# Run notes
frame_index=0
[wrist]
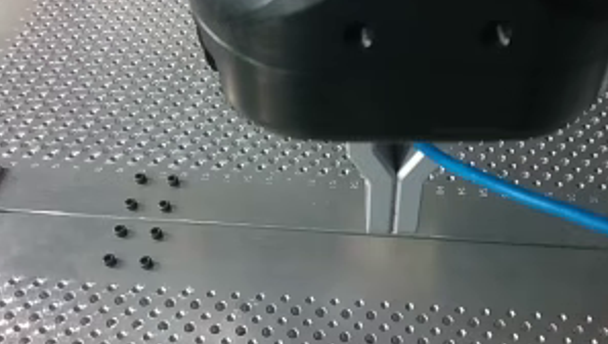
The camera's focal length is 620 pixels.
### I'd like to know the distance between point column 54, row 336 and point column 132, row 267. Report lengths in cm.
approx. 7.7 centimeters

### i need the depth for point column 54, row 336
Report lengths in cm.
approx. 48.5 centimeters

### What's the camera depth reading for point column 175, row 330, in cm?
approx. 48.3 centimeters

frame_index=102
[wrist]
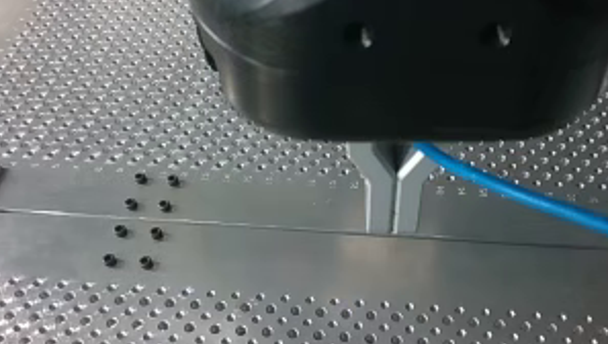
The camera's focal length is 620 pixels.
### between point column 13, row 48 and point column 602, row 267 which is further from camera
point column 13, row 48

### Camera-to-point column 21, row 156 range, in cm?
approx. 61.2 centimeters

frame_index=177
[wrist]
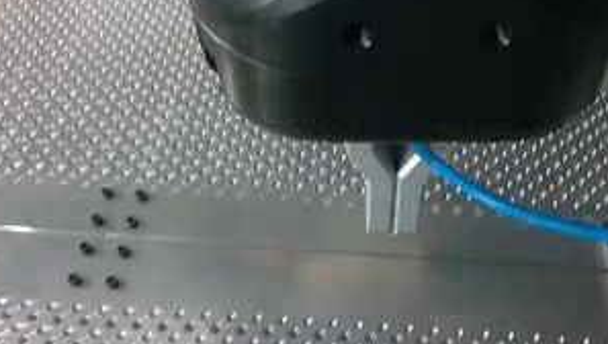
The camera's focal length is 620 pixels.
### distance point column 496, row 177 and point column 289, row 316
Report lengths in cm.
approx. 24.5 centimeters

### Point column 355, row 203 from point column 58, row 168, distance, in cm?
approx. 27.5 centimeters

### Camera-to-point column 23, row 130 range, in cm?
approx. 62.6 centimeters

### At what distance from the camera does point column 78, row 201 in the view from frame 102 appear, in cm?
approx. 57.2 centimeters

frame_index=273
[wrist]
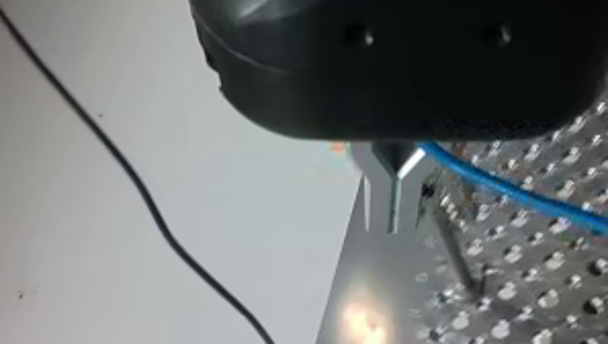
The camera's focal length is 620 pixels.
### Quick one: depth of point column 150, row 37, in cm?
approx. 128.6 centimeters

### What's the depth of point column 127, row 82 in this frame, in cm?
approx. 125.4 centimeters

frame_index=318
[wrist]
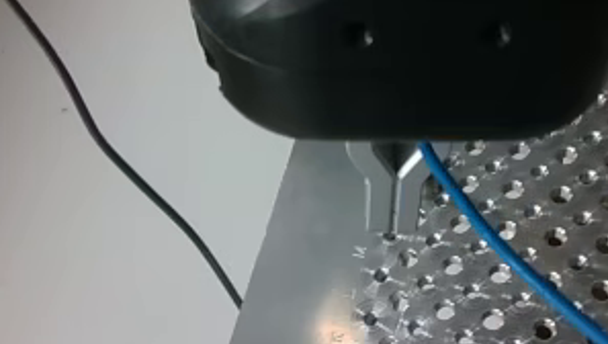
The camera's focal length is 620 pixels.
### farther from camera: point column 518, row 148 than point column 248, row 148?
no

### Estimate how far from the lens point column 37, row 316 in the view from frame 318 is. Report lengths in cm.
approx. 97.4 centimeters

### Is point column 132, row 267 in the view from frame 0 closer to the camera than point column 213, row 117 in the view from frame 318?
yes

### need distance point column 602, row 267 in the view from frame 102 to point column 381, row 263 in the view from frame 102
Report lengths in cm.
approx. 18.6 centimeters

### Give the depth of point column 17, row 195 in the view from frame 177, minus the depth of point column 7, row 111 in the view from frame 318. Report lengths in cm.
-63.7 centimeters

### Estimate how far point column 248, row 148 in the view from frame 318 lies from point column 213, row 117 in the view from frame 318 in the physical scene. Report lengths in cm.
approx. 9.1 centimeters

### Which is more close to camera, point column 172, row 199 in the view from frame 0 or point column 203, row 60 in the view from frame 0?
point column 172, row 199 in the view from frame 0

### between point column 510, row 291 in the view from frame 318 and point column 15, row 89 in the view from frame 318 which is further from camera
point column 15, row 89 in the view from frame 318

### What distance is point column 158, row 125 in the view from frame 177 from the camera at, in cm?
approx. 63.1 centimeters

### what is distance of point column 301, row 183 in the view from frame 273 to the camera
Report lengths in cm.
approx. 101.3 centimeters

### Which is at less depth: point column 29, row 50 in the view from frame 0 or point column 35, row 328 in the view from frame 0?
point column 35, row 328 in the view from frame 0

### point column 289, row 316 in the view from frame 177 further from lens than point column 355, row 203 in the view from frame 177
no

